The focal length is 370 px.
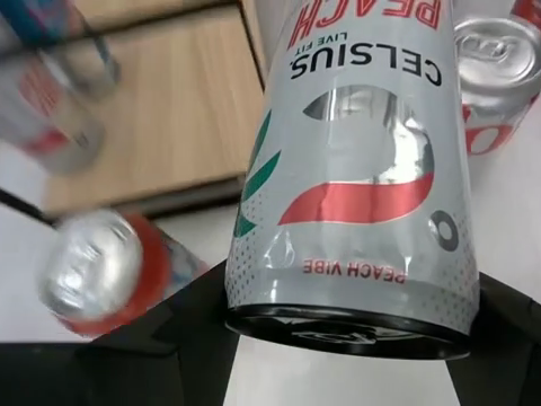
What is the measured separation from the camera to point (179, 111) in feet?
1.02

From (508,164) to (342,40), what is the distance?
26.8cm

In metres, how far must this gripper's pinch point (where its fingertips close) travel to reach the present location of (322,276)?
0.05

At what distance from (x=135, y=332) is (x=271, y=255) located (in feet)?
0.09

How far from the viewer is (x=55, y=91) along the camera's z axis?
0.26 metres

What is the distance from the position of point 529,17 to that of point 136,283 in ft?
1.13

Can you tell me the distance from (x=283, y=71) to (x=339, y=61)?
0.02 metres

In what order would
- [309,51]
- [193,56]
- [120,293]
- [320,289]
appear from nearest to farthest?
[320,289]
[309,51]
[120,293]
[193,56]

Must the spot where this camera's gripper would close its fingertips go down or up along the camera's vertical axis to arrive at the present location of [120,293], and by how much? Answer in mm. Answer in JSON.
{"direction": "down", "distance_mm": 19}

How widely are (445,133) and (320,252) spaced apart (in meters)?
0.04

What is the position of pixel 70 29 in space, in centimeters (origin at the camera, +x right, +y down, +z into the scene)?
(-15.0, -13.0, 28.4)

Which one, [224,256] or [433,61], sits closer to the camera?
[433,61]

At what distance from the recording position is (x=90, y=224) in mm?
180

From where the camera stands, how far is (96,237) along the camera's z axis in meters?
0.17

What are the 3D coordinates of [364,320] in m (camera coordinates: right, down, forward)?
(0.016, 0.019, 0.059)

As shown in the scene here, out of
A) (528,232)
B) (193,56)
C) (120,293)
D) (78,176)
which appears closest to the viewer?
(120,293)

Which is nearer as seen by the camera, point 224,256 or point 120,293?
point 120,293

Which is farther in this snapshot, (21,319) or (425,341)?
(21,319)

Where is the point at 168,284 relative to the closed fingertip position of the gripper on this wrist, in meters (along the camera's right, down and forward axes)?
(-0.067, 0.020, 0.074)

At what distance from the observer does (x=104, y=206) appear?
28.7cm

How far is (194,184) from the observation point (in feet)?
0.91

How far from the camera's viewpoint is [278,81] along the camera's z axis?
0.09 metres

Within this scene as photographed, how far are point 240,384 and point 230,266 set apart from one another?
20.3 centimetres

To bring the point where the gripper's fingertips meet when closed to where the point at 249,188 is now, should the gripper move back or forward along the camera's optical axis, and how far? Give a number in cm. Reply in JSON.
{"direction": "back", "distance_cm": 2.7}

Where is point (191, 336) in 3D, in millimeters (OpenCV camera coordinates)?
(-14, 23, 64)

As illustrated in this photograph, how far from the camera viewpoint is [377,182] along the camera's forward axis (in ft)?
0.22

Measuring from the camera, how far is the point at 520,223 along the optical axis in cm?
26.0
